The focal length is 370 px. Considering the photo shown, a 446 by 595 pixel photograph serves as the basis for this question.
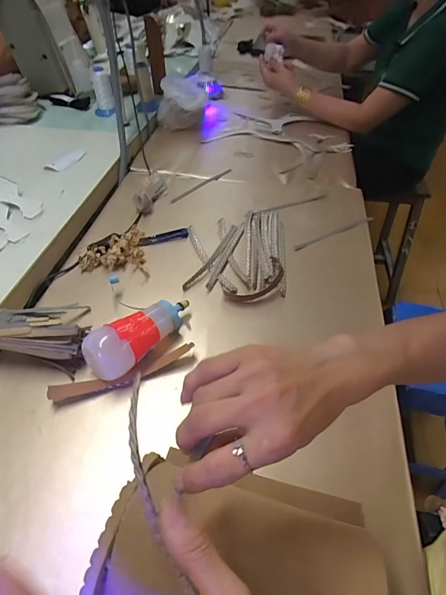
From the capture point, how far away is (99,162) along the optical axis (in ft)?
2.636

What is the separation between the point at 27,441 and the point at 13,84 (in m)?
0.916

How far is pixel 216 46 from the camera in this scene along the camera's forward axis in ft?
4.415

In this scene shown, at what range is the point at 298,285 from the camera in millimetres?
586

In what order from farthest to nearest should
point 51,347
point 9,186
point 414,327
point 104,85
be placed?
point 104,85, point 9,186, point 51,347, point 414,327

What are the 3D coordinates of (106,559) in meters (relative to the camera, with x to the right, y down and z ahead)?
(-0.083, 0.187, 0.262)

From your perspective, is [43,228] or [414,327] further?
[43,228]

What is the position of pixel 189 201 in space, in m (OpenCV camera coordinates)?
(-0.069, -0.198, 0.757)

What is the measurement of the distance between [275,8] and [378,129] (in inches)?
52.55

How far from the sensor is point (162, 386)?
474 millimetres

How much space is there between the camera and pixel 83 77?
3.329 feet

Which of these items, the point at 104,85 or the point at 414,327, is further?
the point at 104,85

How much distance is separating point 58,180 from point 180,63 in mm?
959

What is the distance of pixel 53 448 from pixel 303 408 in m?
0.330

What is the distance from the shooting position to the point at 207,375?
235mm

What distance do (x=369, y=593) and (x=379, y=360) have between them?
6.23 inches

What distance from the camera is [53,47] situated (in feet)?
3.188

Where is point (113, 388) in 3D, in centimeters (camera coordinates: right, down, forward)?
(-13.9, 11.6, 46.6)

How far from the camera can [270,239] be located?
0.659 m

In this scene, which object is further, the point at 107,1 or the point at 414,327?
the point at 107,1

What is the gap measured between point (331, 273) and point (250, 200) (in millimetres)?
247

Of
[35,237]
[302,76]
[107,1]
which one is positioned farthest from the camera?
[302,76]

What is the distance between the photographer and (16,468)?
402 mm
